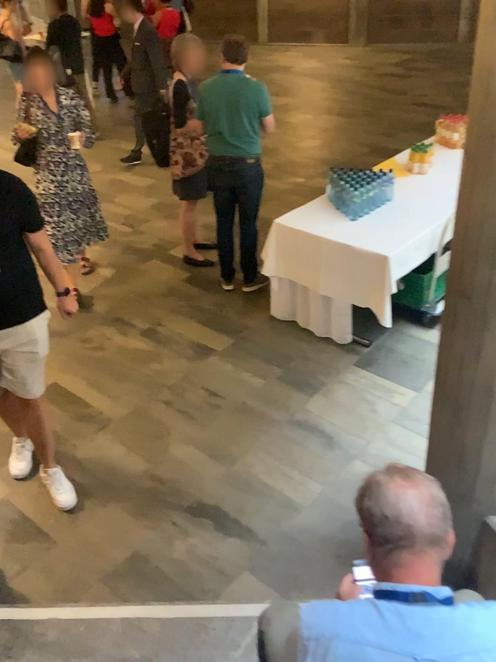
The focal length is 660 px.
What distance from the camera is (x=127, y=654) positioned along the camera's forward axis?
7.81ft

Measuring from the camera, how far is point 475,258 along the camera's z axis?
2.01 metres

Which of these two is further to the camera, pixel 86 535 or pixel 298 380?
pixel 298 380

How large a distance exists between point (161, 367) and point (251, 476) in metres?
1.10

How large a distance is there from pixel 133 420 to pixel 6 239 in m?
1.40

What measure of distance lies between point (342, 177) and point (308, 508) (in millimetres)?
2166

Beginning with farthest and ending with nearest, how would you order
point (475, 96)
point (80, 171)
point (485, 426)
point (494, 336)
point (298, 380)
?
point (80, 171) > point (298, 380) > point (485, 426) > point (494, 336) > point (475, 96)

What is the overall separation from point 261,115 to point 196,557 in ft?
9.07

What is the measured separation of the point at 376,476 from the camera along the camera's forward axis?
1397 millimetres

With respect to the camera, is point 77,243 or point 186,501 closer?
point 186,501

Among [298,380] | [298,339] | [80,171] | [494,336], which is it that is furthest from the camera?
[80,171]

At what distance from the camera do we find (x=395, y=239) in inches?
155

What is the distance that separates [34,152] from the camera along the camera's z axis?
181 inches

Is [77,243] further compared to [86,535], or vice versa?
[77,243]

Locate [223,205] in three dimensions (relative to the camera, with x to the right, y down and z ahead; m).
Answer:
(-0.17, -0.89, 4.67)

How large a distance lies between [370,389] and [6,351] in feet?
6.76

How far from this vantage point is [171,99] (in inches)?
185

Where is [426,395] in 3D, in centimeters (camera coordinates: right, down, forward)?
(102, 37, 383)

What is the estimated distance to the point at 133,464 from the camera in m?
3.47

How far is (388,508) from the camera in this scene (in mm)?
1332

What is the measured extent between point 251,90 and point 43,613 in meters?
3.19

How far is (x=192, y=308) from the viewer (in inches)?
187

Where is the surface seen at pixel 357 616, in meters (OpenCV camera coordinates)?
(0.21, 0.56, 1.32)
